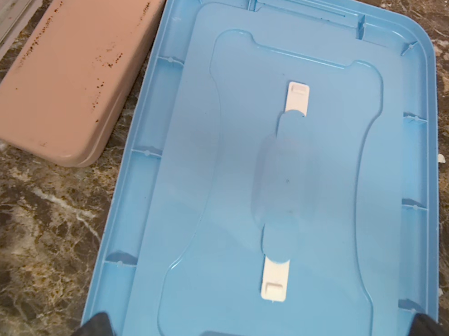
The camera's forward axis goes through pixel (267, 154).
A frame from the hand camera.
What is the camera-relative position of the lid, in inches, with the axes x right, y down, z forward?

[-2.2, 0.3, 9.3]

